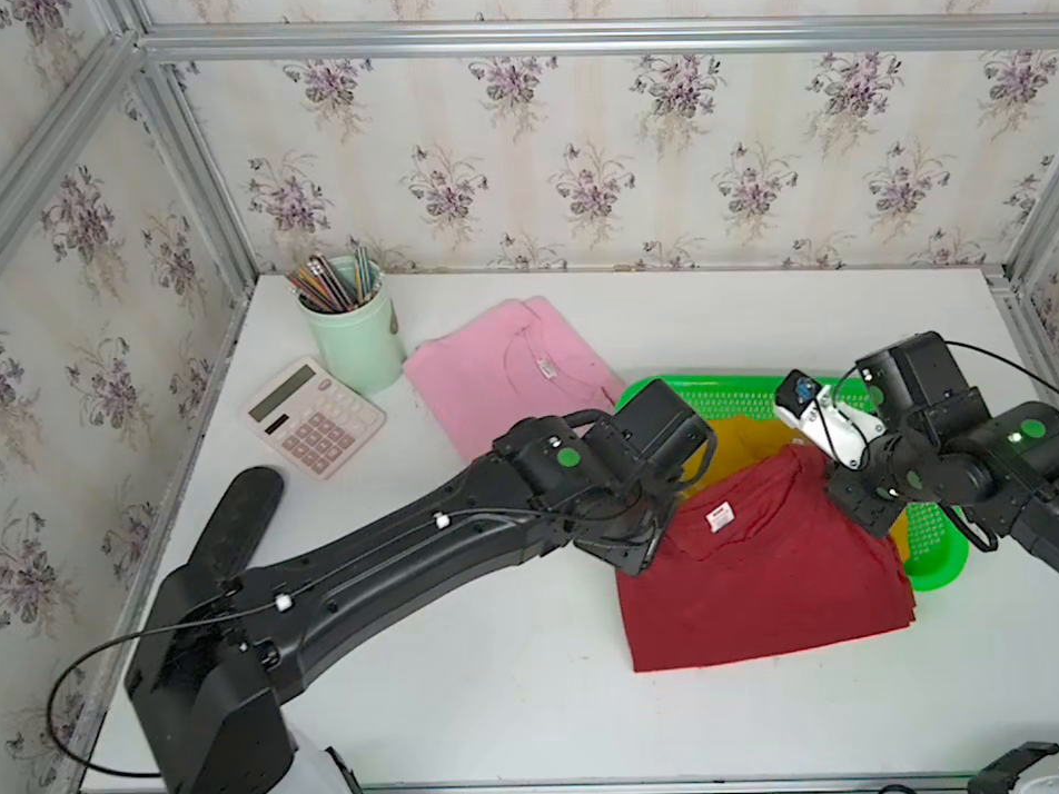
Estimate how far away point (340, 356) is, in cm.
106.9
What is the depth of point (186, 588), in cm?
43.4
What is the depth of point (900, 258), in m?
1.269
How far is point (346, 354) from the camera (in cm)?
105.8
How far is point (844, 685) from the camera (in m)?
0.847
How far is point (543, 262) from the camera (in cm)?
126.5
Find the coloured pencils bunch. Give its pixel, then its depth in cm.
(320, 286), 102.5 cm
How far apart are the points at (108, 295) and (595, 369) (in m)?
0.594
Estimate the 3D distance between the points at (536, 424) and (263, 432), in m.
0.610
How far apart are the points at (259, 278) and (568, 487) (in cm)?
89.0
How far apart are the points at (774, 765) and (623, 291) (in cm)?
67.3
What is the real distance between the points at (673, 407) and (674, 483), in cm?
13.2
